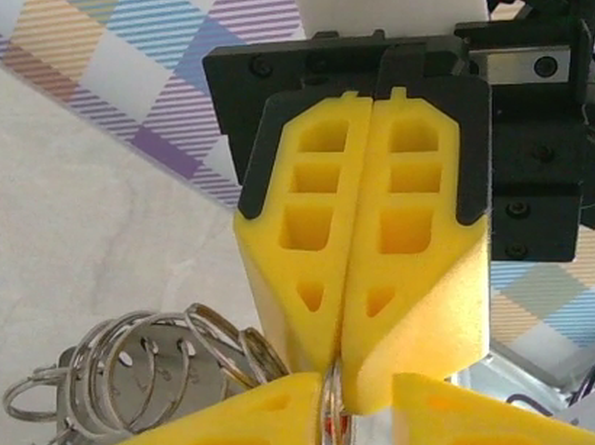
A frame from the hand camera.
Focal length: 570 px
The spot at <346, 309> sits 100 millimetres from the camera.
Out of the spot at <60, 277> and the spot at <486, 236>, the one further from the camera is the spot at <60, 277>.
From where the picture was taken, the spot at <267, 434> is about 73 millimetres away.
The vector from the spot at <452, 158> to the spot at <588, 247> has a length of 706 millimetres.
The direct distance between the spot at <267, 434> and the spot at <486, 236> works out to 53 millimetres.
